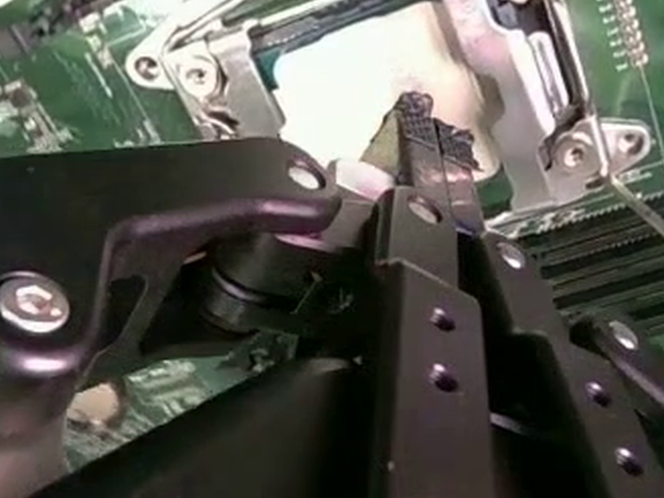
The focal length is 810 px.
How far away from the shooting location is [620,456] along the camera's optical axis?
0.277ft

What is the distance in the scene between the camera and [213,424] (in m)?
0.074

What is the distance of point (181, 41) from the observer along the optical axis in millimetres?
172

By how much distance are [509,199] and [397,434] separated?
0.399 ft

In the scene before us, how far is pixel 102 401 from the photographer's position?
0.232m

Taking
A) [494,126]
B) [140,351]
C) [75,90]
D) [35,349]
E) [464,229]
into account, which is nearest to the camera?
[35,349]

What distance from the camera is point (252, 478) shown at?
7.0 centimetres

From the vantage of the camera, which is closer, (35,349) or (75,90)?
(35,349)

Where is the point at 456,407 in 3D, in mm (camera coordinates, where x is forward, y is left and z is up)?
(79, -12, -15)

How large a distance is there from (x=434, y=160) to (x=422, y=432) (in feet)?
0.247

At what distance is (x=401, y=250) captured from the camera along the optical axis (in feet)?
0.345

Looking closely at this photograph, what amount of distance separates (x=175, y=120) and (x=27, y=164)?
0.334ft

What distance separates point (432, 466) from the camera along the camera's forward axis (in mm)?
70

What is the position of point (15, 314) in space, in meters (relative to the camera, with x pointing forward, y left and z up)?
(0.069, 0.027, -0.006)

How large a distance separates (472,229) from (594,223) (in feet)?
0.247

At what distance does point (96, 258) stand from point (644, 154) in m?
0.138

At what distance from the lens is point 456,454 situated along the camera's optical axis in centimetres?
7.3

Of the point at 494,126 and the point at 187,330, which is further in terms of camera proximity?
the point at 494,126

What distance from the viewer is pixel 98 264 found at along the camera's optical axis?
0.260 ft

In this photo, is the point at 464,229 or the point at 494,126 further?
the point at 494,126

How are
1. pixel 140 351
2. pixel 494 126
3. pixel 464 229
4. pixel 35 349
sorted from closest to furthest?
pixel 35 349, pixel 140 351, pixel 464 229, pixel 494 126

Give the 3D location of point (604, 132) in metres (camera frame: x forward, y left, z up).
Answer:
(0.174, -0.060, 0.026)

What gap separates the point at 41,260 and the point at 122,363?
27 millimetres
